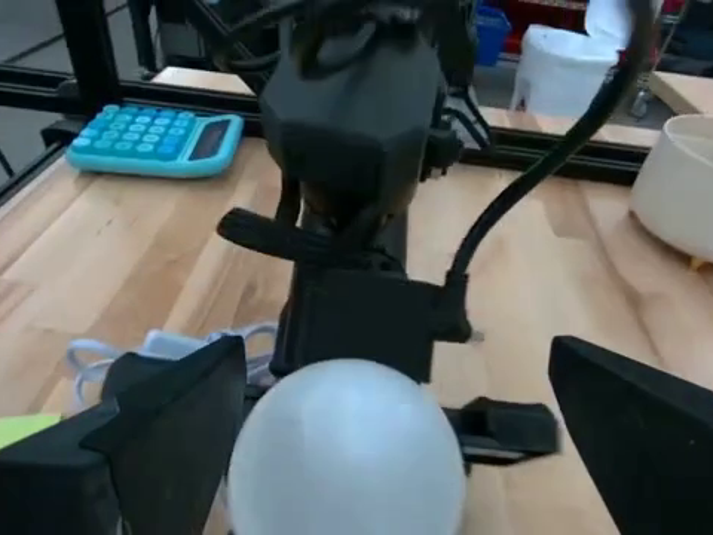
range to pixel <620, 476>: 0.082m.
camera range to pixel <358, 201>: 0.170m.
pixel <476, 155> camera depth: 0.502m.
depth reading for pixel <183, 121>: 0.468m.
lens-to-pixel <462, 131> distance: 0.497m.
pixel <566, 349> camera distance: 0.100m.
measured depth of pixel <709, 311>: 0.370m.
